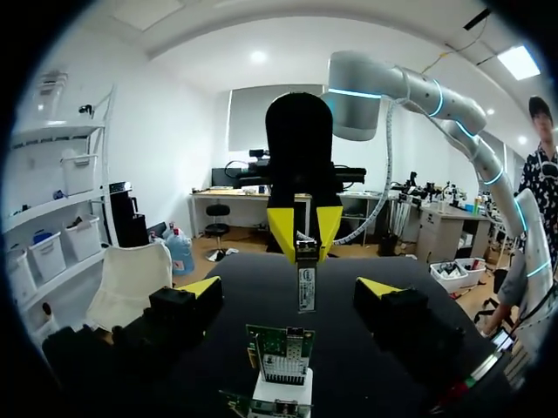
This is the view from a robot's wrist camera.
Operator: Has the spot at (409, 219) got more than 4 meters of space between it and the camera? True or false?
Robot: false
Operator: What's the 3D distance the spot at (299, 84) to the spot at (173, 97)? Reply in plain English.
Robot: Approximately 2.02 meters.
Operator: Distance of the spot at (377, 166) relative to the spot at (324, 330)? Reply in plain English.
Robot: roughly 2.94 meters
Operator: Compute the depth of the spot at (299, 84) in camera coordinates. Reply in plain English.
Robot: I'd estimate 2.54 meters.
